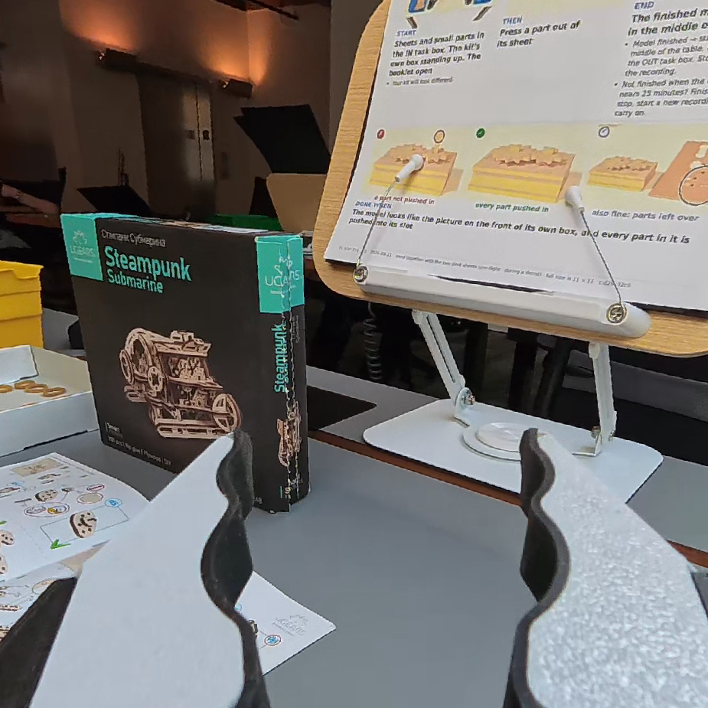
As far as I can tell, the spot at 326,594 is 31 cm from the camera.
The spot at 224,259 and the kit box at 188,353 are 7 cm apart.
Measured from the camera, the closer of the spot at 51,380 and the kit box at 188,353 is the kit box at 188,353.
